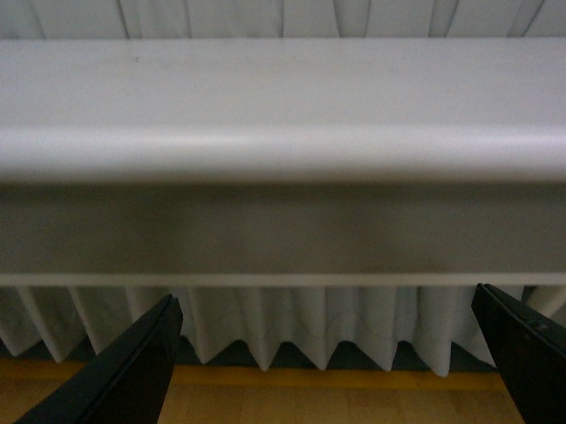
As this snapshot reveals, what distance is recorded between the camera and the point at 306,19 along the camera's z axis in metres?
0.47

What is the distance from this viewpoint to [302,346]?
0.84 m

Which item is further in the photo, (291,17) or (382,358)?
(382,358)

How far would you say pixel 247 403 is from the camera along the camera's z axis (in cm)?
79.7

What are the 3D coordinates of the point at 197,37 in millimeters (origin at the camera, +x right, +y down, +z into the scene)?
(-115, -237, 492)

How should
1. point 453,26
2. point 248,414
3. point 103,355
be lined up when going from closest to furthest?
point 103,355 < point 453,26 < point 248,414

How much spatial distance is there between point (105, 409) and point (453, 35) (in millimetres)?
563

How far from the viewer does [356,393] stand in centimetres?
81.1

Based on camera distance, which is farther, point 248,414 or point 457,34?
point 248,414

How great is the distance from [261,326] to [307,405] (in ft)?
0.66

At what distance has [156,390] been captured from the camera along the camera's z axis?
0.09m

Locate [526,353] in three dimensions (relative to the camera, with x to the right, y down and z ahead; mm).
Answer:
(53, 31, 79)

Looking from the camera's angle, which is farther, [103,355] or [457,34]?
[457,34]

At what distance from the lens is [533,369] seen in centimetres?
7.7

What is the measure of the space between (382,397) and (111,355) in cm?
86.2

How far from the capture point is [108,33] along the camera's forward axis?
19.87 inches

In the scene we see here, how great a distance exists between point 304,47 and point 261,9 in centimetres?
8.0

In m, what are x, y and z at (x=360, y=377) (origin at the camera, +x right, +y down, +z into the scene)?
(0.179, 0.383, 0.833)

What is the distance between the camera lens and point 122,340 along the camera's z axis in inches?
3.19

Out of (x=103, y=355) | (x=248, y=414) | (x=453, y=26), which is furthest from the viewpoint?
(x=248, y=414)

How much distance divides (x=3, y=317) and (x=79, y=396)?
96.0cm

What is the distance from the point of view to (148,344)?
0.269 ft

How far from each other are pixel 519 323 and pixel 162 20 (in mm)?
532
